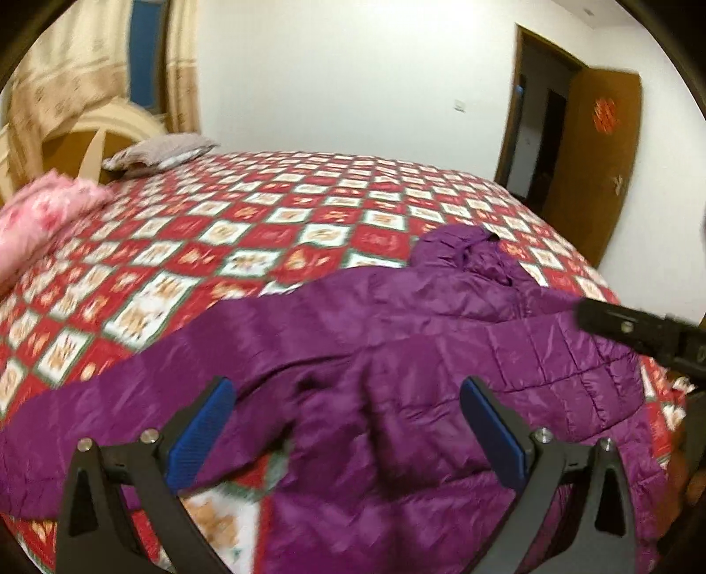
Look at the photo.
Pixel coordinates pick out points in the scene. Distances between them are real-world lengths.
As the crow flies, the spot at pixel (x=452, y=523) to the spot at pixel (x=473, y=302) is 23 centimeters.
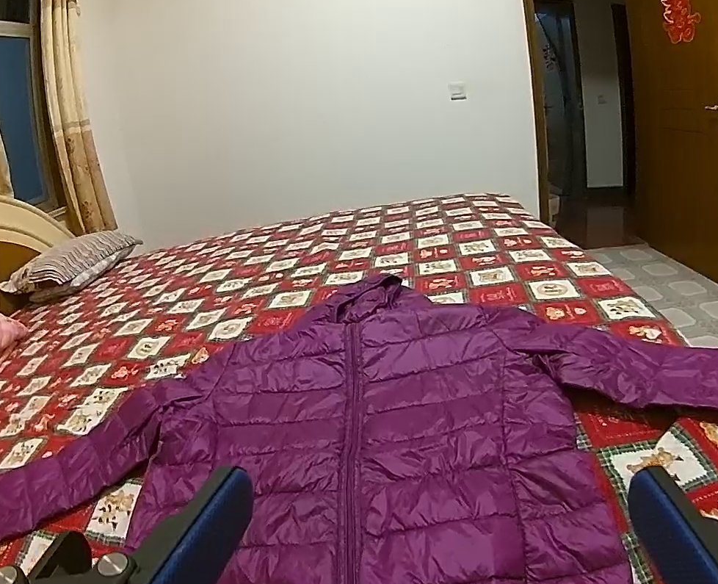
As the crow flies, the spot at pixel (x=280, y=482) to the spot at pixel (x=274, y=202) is 220 centimeters.
